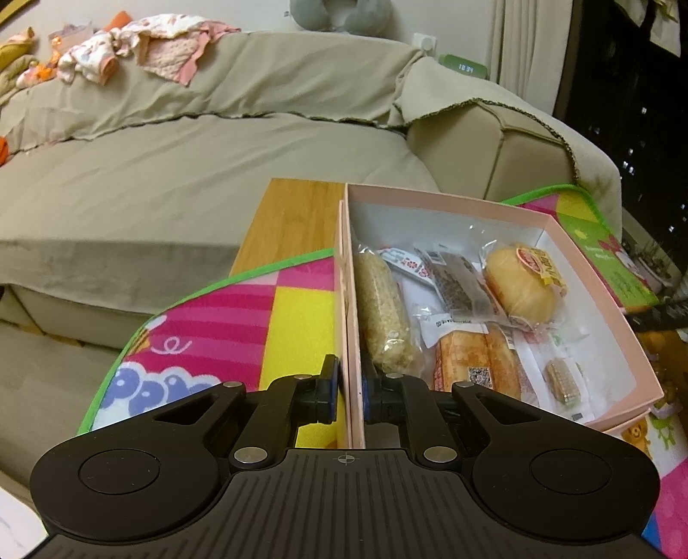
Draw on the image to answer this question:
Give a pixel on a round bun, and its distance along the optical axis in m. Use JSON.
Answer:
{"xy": [518, 286], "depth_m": 0.213}

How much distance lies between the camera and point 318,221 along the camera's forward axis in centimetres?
33.0

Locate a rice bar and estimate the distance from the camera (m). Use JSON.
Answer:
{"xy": [385, 310], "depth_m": 0.178}

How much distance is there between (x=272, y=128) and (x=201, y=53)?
387mm

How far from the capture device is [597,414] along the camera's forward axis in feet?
0.507

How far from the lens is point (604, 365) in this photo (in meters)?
0.167

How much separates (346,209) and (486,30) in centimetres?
121.9

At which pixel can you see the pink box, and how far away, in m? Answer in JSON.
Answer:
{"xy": [589, 278], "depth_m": 0.200}

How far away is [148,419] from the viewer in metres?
0.065

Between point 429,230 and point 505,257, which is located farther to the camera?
point 429,230

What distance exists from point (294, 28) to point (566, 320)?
1.082m

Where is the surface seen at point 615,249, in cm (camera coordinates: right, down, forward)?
(43.8, -5.6, 38.2)

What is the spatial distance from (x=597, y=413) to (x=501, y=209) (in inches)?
7.21

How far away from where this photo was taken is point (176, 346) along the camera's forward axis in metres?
0.188

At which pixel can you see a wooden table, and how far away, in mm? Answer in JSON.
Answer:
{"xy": [285, 219], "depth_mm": 328}

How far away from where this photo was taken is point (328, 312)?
0.230 meters

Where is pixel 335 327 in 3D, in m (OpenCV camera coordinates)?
(-0.006, 0.027, 0.204)

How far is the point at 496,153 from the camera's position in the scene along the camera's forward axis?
1.237 feet

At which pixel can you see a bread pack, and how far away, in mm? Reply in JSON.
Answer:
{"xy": [477, 363], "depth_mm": 166}

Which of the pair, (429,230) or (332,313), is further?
(429,230)

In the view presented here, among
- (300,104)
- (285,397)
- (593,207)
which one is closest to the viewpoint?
(285,397)

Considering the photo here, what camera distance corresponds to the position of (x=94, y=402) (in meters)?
0.150
